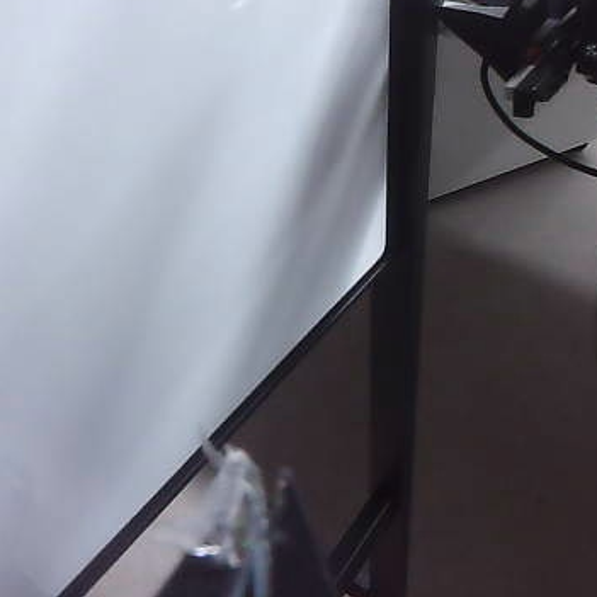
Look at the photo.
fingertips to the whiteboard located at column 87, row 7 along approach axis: 21.0 cm
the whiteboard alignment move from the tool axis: left 8.3 cm; up 0.3 cm
